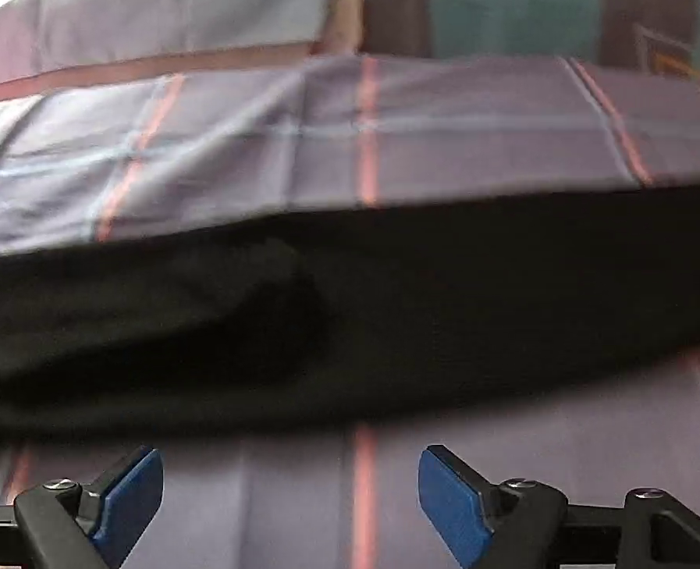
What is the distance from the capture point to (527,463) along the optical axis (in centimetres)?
20.3

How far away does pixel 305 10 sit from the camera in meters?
0.719

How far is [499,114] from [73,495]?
323mm

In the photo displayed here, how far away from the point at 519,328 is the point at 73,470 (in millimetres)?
197

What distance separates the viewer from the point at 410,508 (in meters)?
0.198

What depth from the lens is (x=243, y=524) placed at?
199mm

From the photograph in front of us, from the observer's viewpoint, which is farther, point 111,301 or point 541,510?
point 111,301

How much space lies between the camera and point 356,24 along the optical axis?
0.728m

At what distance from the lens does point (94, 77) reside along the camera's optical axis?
2.494 ft

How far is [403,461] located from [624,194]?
18.8 cm

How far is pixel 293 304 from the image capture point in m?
0.257

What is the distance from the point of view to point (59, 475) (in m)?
0.213

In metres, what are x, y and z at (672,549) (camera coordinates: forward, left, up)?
(0.075, -0.052, -0.040)

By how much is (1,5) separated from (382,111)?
0.733 metres

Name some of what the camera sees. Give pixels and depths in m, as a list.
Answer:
- black pants (278, 316): 0.253 m

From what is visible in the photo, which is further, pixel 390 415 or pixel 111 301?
pixel 111 301

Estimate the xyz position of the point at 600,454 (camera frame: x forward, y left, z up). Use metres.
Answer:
(0.200, -0.096, -0.062)

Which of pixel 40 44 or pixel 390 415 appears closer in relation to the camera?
pixel 390 415
